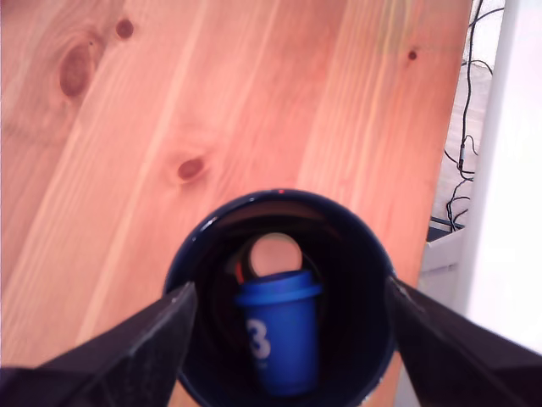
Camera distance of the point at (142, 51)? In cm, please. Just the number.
24.4

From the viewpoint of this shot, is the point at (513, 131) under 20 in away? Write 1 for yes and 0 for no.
1

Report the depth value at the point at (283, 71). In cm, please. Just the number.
24.9

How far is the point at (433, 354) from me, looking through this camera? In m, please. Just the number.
0.093

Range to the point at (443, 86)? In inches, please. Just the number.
10.1

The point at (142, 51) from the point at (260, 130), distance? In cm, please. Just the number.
9.0

